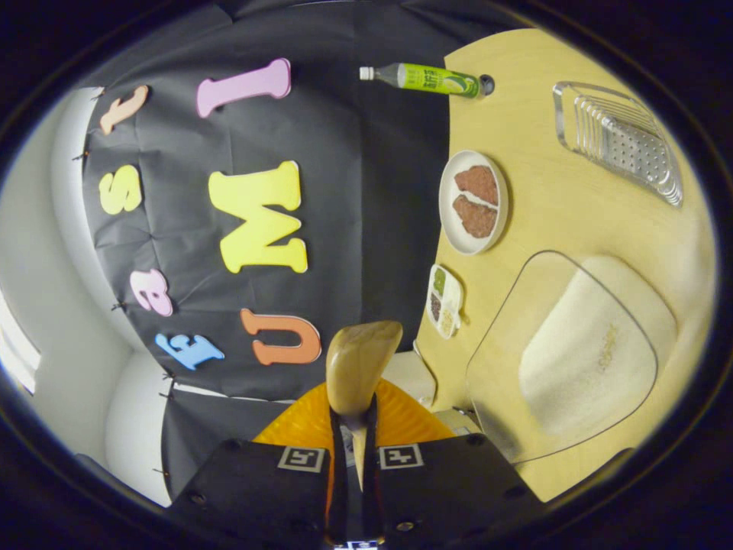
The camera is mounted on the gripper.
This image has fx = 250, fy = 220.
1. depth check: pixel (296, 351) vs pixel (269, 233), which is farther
pixel (296, 351)
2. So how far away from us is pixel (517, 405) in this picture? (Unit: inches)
11.1 in
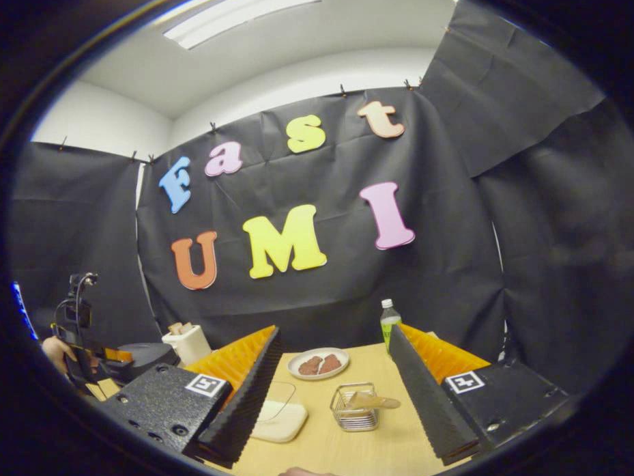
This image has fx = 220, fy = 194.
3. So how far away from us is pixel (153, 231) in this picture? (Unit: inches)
40.2 in
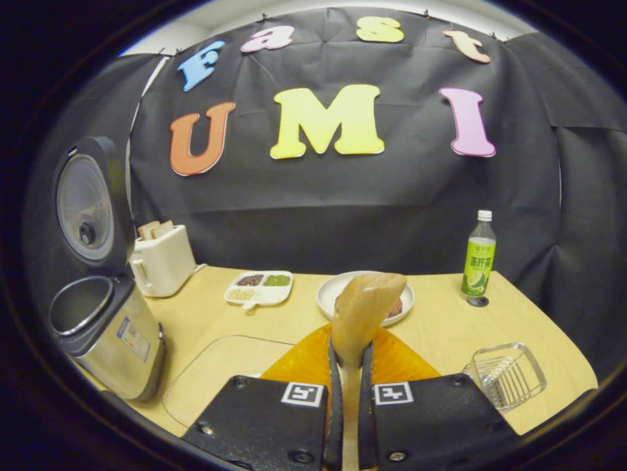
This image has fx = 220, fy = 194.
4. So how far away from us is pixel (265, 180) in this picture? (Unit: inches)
25.7 in
